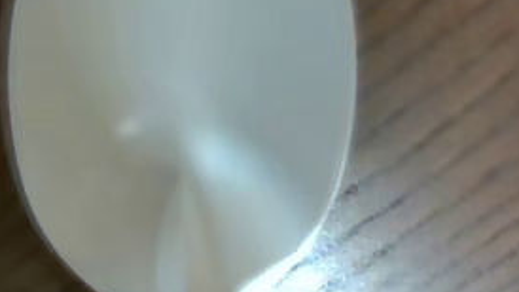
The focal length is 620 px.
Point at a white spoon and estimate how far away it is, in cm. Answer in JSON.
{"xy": [182, 57], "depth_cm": 7.4}
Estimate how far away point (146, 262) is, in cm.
8.5
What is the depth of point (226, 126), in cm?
7.8
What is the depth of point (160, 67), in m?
0.074
